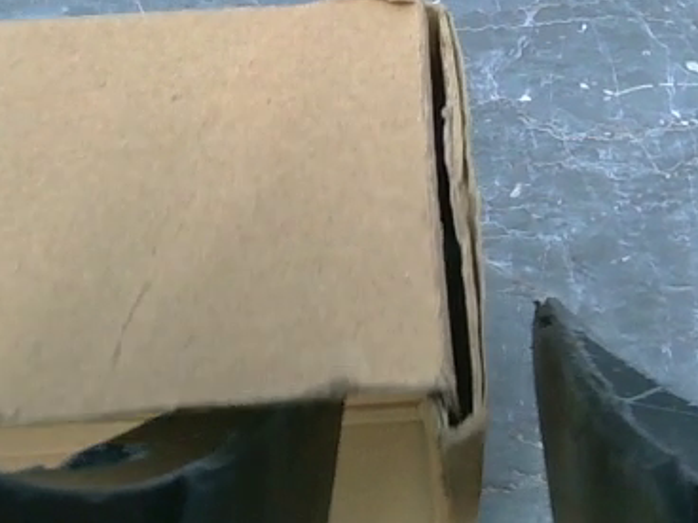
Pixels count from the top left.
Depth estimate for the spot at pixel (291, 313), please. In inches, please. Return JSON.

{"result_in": 3.2}

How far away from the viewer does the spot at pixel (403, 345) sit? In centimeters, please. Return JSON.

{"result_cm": 7.7}

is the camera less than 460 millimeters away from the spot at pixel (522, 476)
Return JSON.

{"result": true}

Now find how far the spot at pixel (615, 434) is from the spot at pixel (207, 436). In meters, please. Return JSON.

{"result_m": 0.045}

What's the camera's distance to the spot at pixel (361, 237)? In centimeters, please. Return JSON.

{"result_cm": 8.2}

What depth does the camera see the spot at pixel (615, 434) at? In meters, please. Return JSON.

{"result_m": 0.079}

